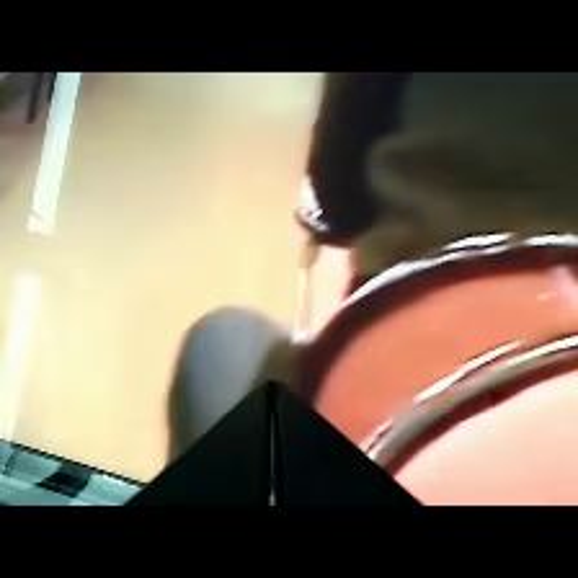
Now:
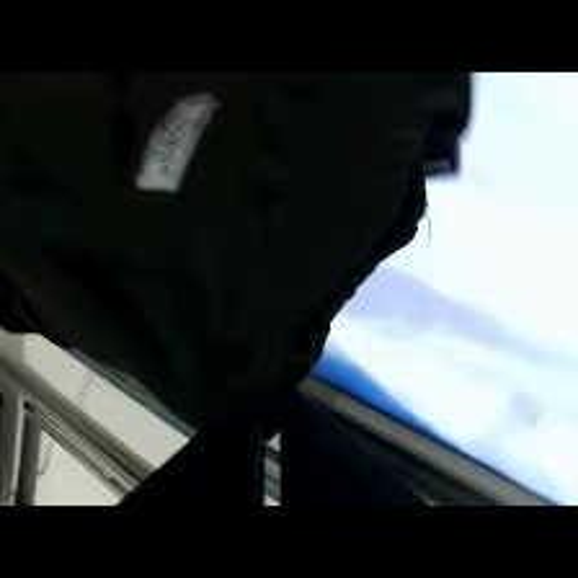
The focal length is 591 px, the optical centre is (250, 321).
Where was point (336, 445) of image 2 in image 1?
on the gripper
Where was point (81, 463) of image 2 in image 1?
out of view
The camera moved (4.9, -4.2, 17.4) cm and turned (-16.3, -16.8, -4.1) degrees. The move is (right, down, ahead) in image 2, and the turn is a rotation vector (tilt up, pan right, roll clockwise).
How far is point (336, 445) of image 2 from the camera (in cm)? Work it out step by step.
In image 1: it moves with the camera, so can't triangulate
Depth by eye ≈ 12.3 cm
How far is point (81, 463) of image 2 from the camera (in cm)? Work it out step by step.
In image 1: out of view, so can't triangulate
Depth by eye ≈ 51.4 cm
